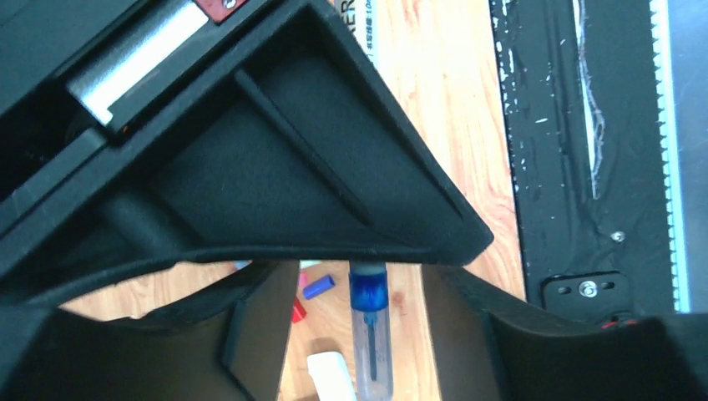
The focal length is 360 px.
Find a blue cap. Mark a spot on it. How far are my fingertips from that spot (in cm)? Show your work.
Where the fingertips would meet: at (358, 249), depth ≈ 14.9 cm
Blue cap: at (323, 284), depth ≈ 33.9 cm
Forward = object depth − fingertip depth = 33.9 − 14.9 = 19.0 cm
Right of the fingertips ≈ -3.4 cm
Down from the fingertips ≈ 5.7 cm
Total distance = √(forward² + right² + down²) = √(19.0² + (-3.4)² + 5.7²) = 20.1 cm
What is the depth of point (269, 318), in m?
0.102
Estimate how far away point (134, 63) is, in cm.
6.5
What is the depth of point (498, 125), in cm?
30.8
